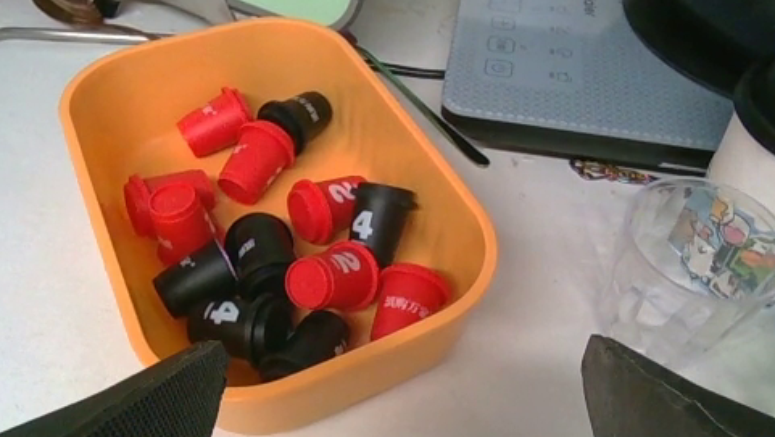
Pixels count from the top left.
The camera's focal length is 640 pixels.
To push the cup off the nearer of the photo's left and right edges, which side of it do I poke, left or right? left
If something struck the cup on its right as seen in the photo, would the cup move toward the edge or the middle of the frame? the middle
